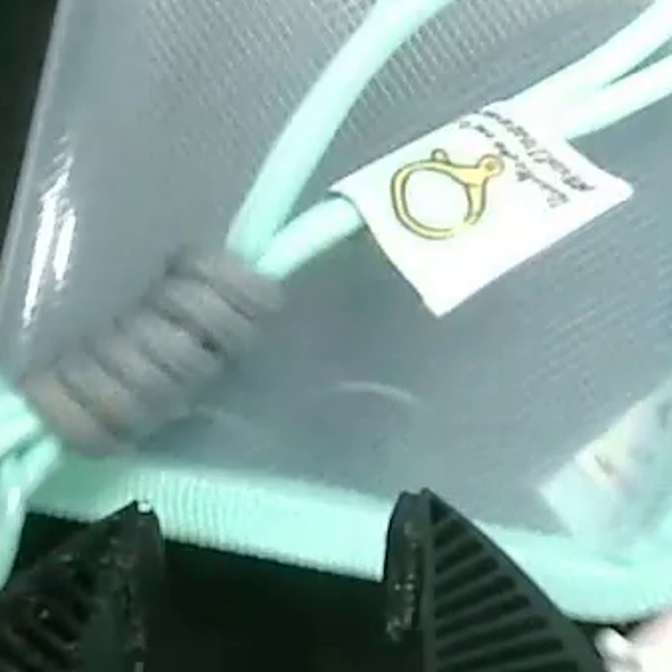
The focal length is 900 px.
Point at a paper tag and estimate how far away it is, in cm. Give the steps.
Pixel: (472, 199)
Edges: (386, 251), (562, 140)
Apparent size = √((562 - 386)² + (251 - 140)²) = 208 px
Actual size ≈ 3.5 cm
Distance = focal length · actual size / apparent size = 900 · 3.5 / 208 = 15.1 cm
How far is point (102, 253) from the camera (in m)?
0.16
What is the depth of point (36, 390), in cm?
14.2
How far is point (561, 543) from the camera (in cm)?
16.8
